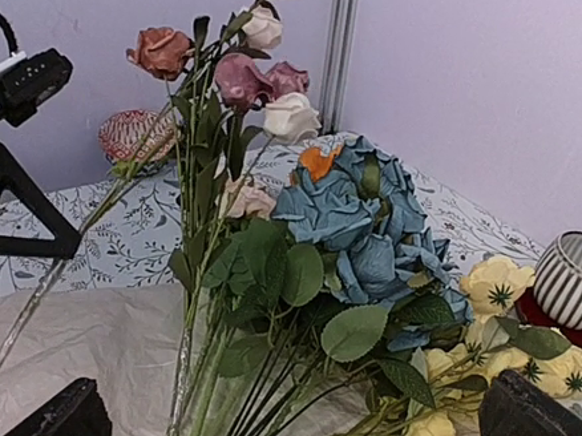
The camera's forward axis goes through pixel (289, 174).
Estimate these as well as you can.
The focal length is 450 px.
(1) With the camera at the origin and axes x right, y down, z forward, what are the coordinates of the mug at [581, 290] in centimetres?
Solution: 27.5, 10.9, 35.6
